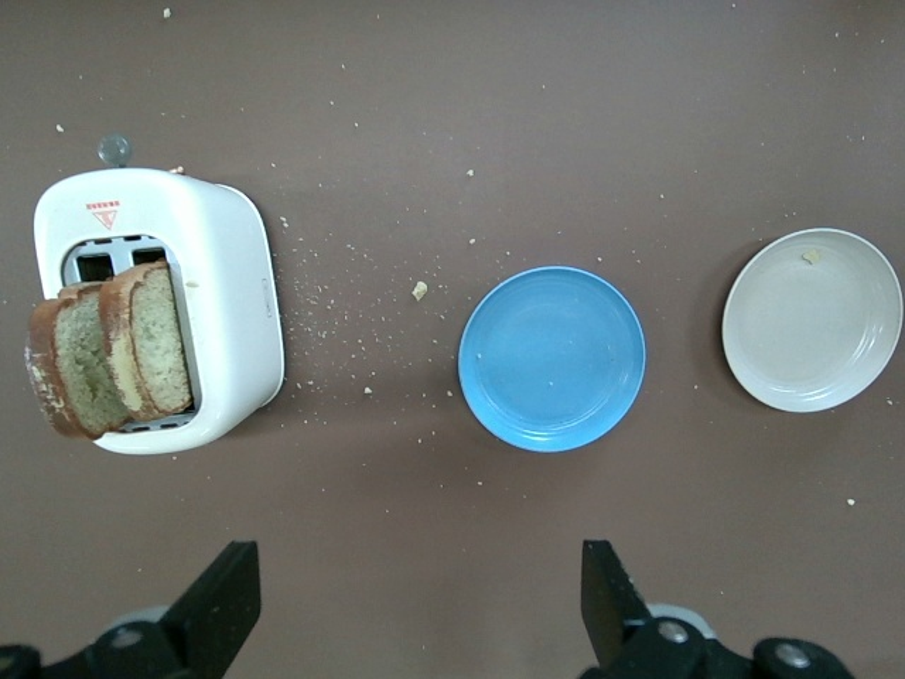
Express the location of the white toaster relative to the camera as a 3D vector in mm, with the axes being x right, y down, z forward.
(-261, -91, 402)
